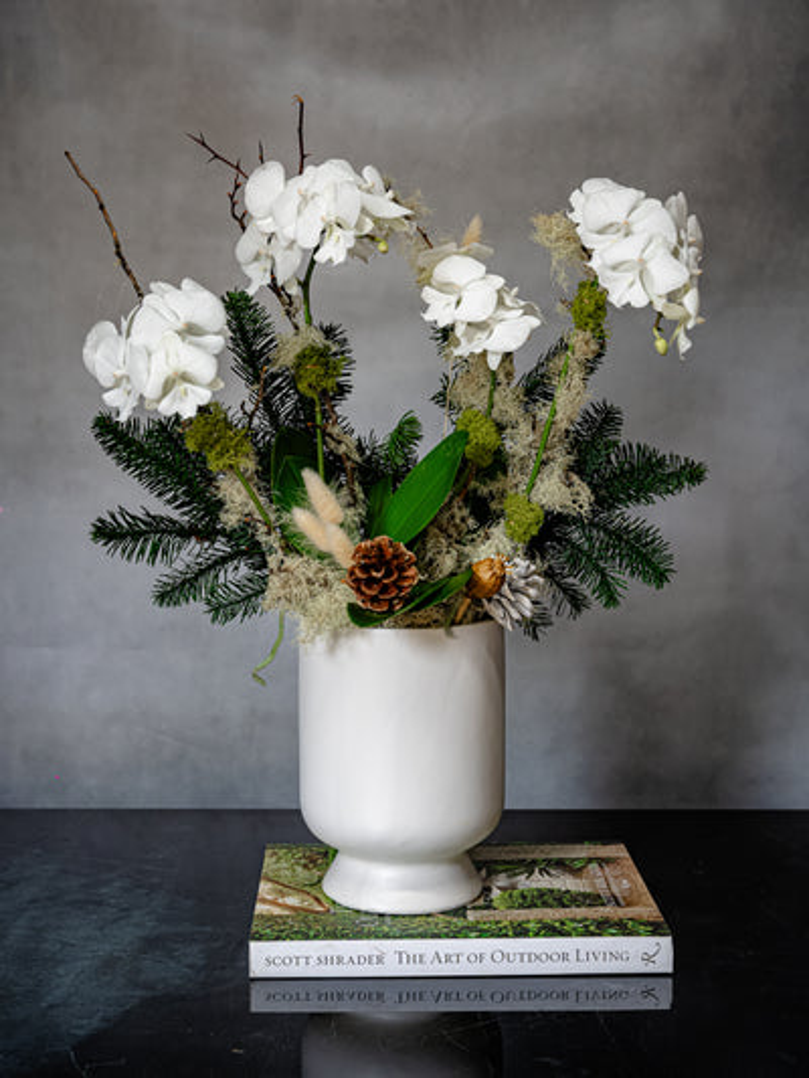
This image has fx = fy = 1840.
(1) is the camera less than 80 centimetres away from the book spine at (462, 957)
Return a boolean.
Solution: False
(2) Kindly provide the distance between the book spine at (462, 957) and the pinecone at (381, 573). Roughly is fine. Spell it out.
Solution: Thirty centimetres.
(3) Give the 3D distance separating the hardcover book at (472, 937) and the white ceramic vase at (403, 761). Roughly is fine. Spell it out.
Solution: Fourteen centimetres.
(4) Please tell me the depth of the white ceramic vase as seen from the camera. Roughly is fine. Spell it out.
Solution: One hundred thirty-five centimetres.
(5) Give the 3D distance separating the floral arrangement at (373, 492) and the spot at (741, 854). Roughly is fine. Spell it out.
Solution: Fifty-two centimetres.
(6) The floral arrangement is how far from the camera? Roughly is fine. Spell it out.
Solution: One hundred thirty-nine centimetres.
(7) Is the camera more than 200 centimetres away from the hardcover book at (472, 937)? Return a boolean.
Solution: False
